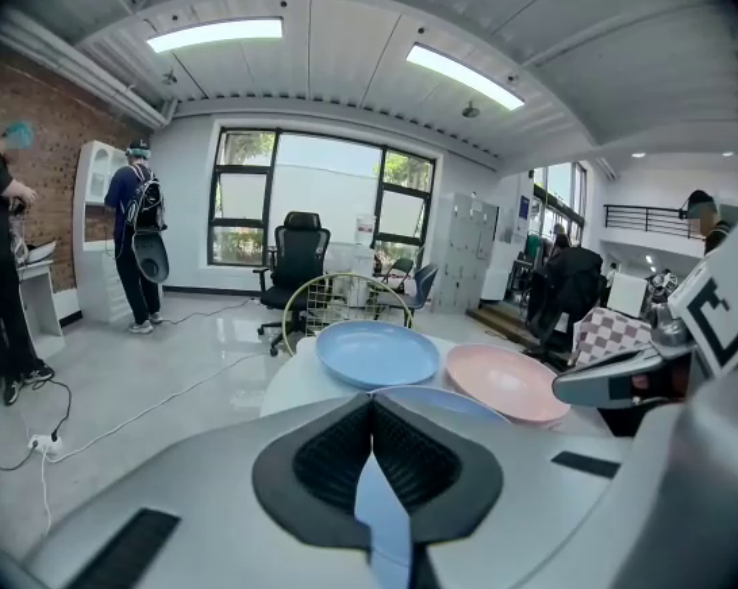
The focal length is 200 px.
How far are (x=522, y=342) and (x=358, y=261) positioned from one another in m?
2.302

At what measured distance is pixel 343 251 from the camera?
7.644ft

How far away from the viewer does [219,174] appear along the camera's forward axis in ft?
8.017

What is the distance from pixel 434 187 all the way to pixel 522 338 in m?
2.671

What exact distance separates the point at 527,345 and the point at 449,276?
1.416 metres

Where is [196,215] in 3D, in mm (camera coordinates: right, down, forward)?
(-2468, -1132, 2310)

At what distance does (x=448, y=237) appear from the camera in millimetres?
2752

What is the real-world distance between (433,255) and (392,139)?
191.8 cm

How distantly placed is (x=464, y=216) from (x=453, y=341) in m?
1.820

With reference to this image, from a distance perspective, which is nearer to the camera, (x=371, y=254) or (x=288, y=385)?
(x=288, y=385)

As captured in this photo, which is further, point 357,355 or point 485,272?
point 485,272

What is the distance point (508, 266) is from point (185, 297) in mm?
5049

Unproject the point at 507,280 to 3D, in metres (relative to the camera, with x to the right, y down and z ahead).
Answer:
(2.394, -0.244, 3.145)

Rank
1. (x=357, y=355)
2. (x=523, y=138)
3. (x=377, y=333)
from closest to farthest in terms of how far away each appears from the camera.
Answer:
(x=357, y=355) < (x=377, y=333) < (x=523, y=138)

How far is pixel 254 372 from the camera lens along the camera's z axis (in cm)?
125.4

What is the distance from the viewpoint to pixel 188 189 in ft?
7.119

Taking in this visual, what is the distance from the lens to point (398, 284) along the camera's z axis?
8.945 ft

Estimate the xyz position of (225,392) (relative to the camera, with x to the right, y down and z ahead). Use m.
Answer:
(-0.870, 0.595, 1.020)

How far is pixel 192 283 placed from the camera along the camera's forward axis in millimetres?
2494

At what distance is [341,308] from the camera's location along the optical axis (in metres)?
2.694

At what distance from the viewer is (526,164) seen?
243.1 centimetres

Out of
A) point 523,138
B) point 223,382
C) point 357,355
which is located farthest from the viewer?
point 523,138

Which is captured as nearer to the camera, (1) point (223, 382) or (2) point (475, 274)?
(1) point (223, 382)
